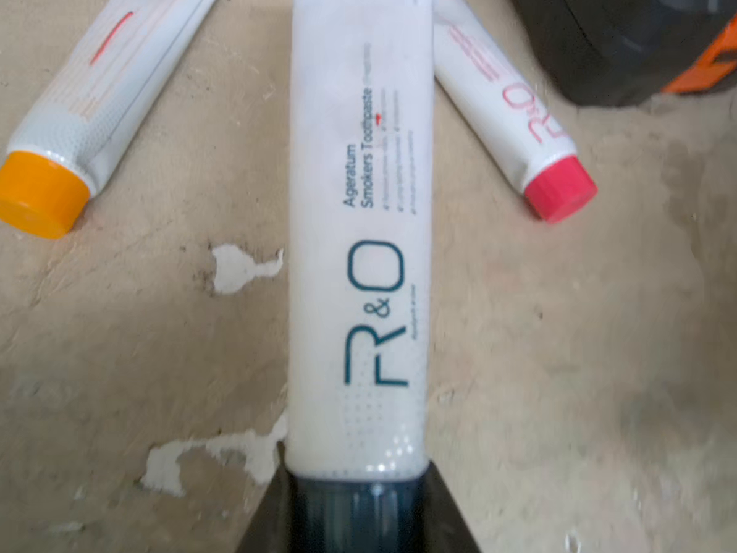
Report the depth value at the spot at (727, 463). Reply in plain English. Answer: Around 19.4 centimetres.
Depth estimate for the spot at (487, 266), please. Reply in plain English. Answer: The spot at (487, 266) sits about 20.1 centimetres away.
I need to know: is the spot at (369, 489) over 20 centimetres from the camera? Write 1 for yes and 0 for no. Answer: 0
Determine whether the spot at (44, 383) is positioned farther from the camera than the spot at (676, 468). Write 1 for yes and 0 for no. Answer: 0
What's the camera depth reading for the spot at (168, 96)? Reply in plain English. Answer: Estimated at 19.6 centimetres.
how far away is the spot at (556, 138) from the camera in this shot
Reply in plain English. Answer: Close to 19.4 centimetres.
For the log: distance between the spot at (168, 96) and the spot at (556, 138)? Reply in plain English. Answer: Around 18.7 centimetres, point to point.
